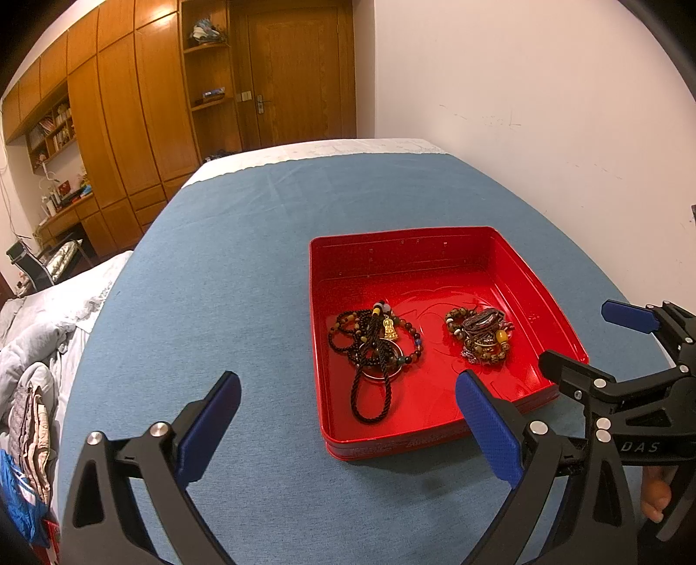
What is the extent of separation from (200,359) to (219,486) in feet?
0.48

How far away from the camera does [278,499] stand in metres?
0.17

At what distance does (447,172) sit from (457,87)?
455mm

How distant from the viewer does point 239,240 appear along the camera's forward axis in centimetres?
43.3

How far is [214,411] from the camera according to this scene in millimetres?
77

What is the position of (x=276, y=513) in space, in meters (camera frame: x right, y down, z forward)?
(-0.057, 0.177, 0.156)

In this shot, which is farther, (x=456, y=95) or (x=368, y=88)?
(x=368, y=88)

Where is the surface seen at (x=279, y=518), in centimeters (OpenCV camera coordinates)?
(-5.5, 18.0, 15.3)

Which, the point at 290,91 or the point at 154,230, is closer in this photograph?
the point at 154,230

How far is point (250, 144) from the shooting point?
2.10 meters

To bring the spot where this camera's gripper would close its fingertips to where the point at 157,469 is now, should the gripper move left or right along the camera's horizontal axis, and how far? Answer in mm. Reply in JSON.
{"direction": "left", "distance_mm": 48}

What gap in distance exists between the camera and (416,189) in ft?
1.88

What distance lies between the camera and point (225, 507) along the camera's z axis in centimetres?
15.4

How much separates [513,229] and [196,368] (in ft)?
1.91

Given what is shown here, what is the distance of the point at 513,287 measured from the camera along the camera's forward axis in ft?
0.97

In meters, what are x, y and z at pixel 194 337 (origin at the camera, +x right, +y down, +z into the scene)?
(-0.187, 0.052, 0.285)

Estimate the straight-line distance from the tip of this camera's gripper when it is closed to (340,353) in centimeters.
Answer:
14.3

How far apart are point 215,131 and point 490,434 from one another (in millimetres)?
2415

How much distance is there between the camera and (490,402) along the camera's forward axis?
8.1 cm

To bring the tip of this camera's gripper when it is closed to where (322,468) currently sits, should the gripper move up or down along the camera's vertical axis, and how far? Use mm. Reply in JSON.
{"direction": "down", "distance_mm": 110}

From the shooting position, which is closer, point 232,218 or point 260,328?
point 260,328

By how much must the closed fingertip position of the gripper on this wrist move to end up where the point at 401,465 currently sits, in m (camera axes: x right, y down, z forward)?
(0.045, 0.108, 0.057)

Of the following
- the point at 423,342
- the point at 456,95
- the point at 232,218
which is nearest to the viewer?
the point at 423,342

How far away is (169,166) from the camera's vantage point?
152.0 cm

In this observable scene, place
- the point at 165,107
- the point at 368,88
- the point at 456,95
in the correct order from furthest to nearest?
the point at 368,88 → the point at 165,107 → the point at 456,95

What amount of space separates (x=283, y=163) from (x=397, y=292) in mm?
652

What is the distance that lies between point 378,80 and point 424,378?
6.425ft
